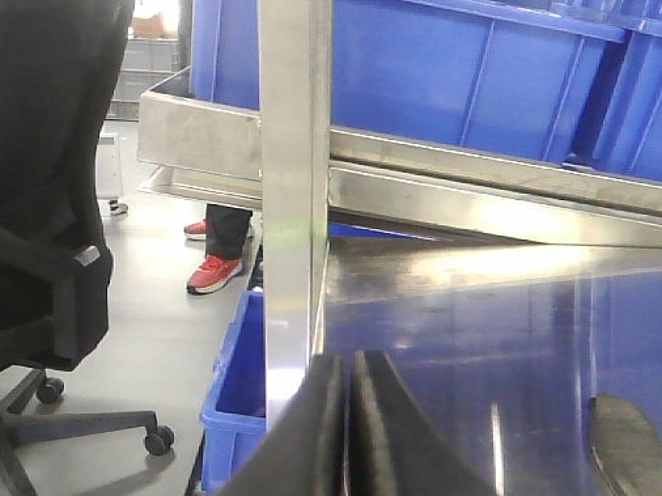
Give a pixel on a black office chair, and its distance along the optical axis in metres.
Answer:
(22, 211), 1.053 metres

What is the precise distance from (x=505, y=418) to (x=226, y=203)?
395mm

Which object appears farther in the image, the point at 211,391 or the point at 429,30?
the point at 211,391

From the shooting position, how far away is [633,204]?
0.68 metres

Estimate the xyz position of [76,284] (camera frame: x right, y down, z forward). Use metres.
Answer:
(-0.421, 0.061, 1.090)

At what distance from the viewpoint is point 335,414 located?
3.72 inches

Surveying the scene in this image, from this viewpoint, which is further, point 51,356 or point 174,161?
point 51,356

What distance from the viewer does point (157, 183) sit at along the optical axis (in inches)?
27.12

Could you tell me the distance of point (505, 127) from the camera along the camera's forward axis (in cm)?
73.5

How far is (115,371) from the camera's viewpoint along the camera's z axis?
1.75 metres

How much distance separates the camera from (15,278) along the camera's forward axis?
1056 millimetres

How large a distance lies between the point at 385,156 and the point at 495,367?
0.972 ft

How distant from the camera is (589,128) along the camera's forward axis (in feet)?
2.45

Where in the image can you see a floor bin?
[238,407]

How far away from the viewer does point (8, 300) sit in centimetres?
104.8

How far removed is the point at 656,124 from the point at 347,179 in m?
0.35

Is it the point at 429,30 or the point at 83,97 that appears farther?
the point at 83,97

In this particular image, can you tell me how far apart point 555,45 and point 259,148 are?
1.112ft

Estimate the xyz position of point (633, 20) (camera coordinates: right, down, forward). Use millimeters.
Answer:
(317, -239, 669)
